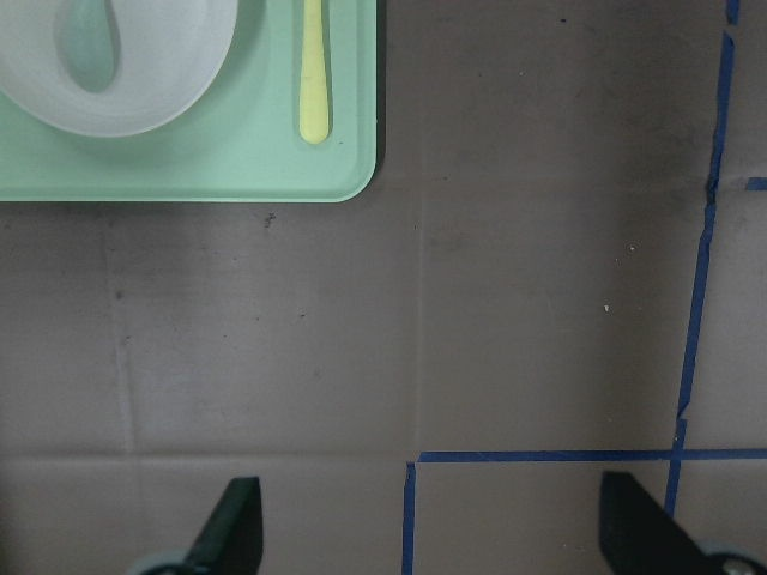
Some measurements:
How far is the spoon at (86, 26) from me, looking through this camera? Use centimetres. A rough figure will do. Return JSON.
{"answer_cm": 40}
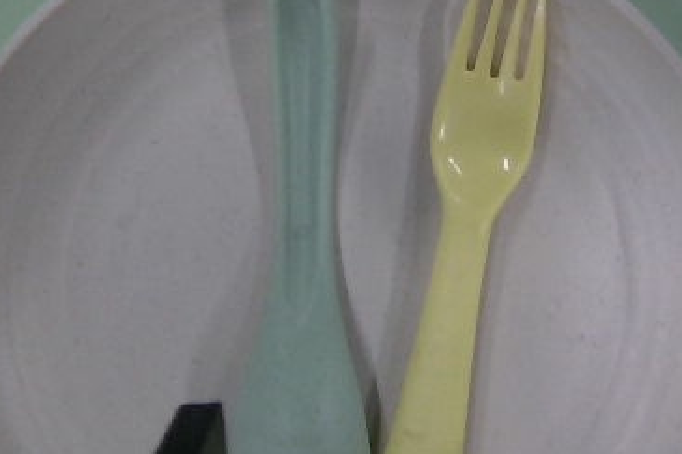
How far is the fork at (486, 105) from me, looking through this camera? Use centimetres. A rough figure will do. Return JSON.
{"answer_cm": 21}
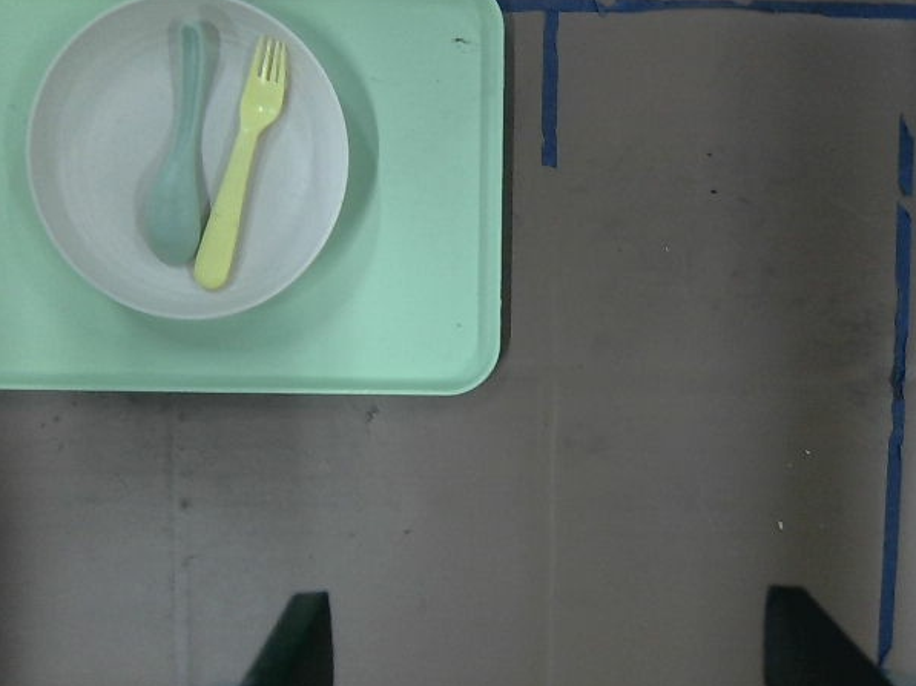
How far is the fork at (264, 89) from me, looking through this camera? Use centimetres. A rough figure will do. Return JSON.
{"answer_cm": 45}
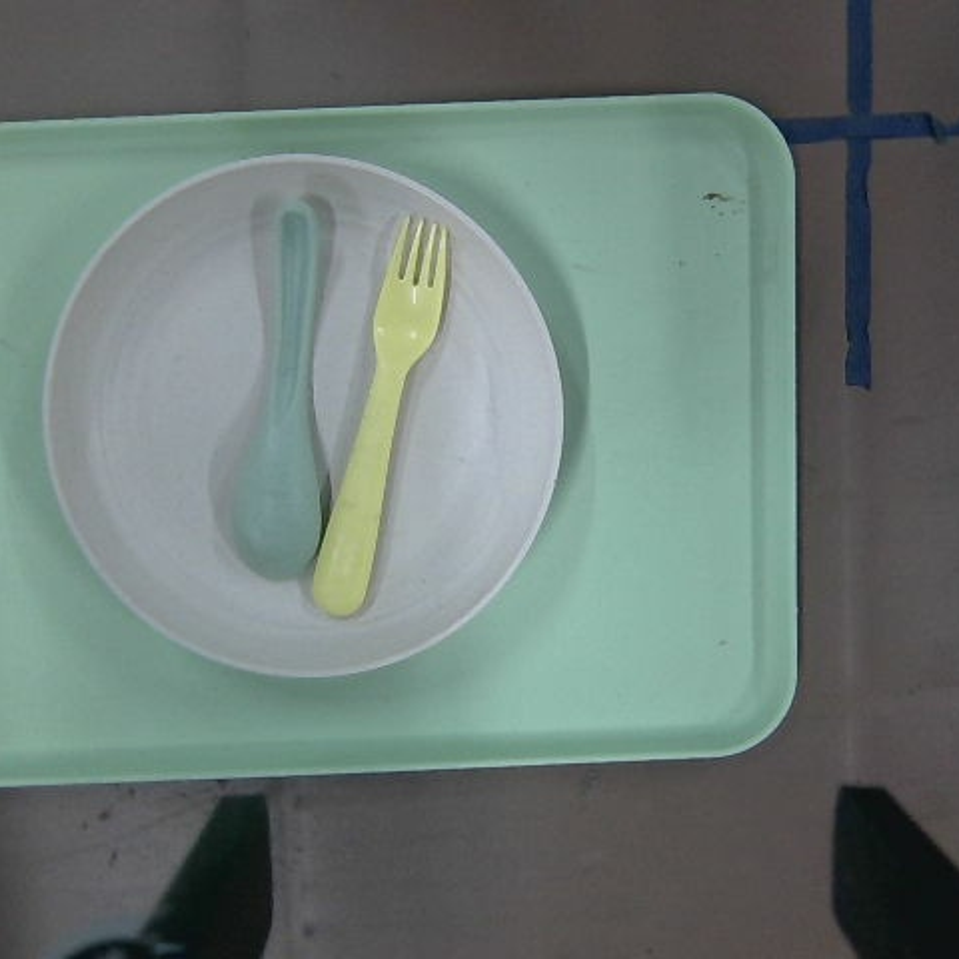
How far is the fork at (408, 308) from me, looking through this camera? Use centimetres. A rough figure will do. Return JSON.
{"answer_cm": 36}
